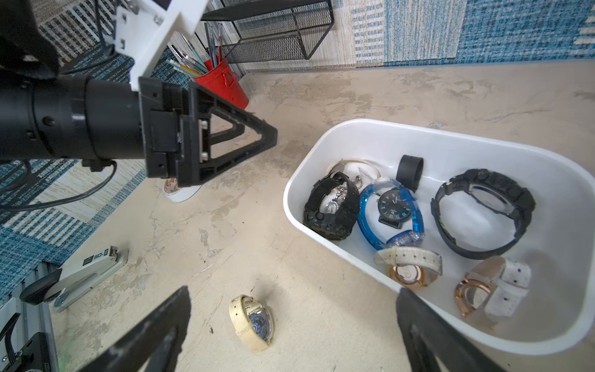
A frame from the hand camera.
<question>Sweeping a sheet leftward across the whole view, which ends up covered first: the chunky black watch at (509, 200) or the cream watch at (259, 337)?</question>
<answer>The chunky black watch</answer>
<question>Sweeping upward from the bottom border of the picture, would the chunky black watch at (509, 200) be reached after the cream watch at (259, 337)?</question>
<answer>Yes</answer>
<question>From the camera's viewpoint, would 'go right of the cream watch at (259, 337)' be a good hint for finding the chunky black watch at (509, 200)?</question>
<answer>Yes</answer>
